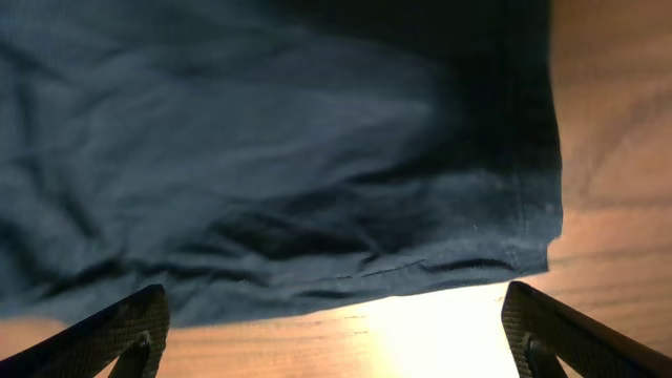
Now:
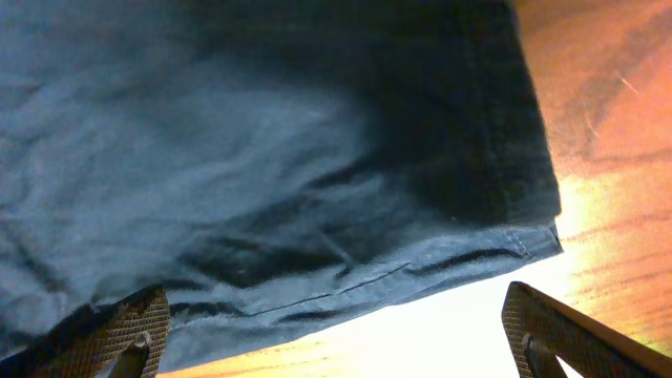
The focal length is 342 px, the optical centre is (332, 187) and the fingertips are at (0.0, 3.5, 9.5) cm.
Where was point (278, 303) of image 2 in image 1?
[302, 279]
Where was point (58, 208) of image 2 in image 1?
[108, 162]
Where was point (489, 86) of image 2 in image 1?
[522, 126]
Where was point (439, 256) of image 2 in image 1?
[448, 258]
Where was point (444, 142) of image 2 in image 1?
[477, 163]
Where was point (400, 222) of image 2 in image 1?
[429, 223]
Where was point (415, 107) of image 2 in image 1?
[454, 129]
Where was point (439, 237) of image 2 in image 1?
[459, 241]
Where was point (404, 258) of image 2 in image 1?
[425, 254]
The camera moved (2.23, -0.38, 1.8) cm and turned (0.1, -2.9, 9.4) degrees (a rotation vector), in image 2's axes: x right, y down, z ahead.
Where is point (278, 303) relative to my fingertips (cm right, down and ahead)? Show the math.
In image 1: (302, 279)
Lens distortion: small
Corrected for the turn = (302, 279) rotated by (-0.1, 2.9, -9.4) degrees = (335, 282)
Shift in x = 335 - 278 = 57 px
Pixels from centre = 335 - 332 = 3 px
Depth = (focal length × move right - pixels from centre × move ahead) / shift = (342 × 2.23 - 3 × 1.8) / 57 = (762.66 - 5.4) / 57 = 757.26 / 57 = 13.3 cm
Right of the camera = (x - centre x) × depth / focal length = (278 - 332) × 13.3 / 342 = -2.1 cm
Down from the camera = (y - centre y) × depth / focal length = (303 - 187) × 13.3 / 342 = 4.5 cm
Offset = (right, down, depth) - fingertips = (-2.1, 4.5, 13.3) - (0.0, 3.5, 9.5) = (-2.1, 1.0, 3.8) cm
Would the fingertips close on that exact spot? no
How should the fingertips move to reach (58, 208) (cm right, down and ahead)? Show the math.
In image 1: (108, 162)
Lens distortion: small
Corrected for the turn = (108, 162) rotated by (-0.1, 2.9, -9.4) degrees = (131, 198)
Shift in x = 131 - 58 = 73 px
Pixels from centre = 131 - 332 = -201 px
Depth = (focal length × move right - pixels from centre × move ahead) / shift = (342 × 2.23 - (-201) × 1.8) / 73 = (762.66 - (-361.8)) / 73 = 1124.46 / 73 = 15.4 cm
Right of the camera ≈ -12.6 cm
Down from the camera ≈ 0.9 cm
Offset = (right, down, depth) - fingertips = (-12.6, 0.9, 15.4) - (0.0, 3.5, 9.5) = (-12.6, -2.6, 5.9) cm
Would the fingertips close on that exact spot? no
